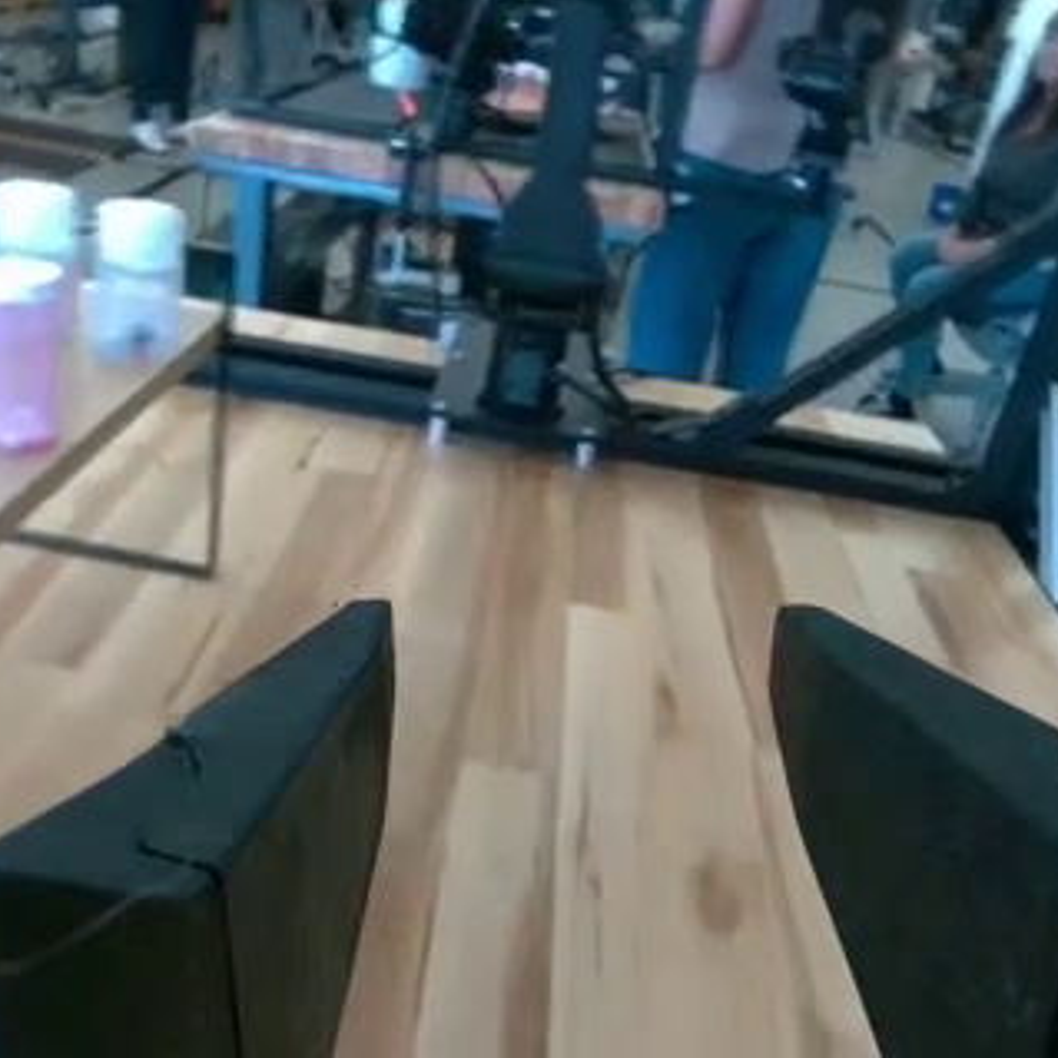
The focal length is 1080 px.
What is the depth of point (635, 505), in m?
0.716
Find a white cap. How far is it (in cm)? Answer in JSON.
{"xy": [140, 223], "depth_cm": 44.3}
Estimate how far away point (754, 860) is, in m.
0.447
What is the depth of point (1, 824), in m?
0.404
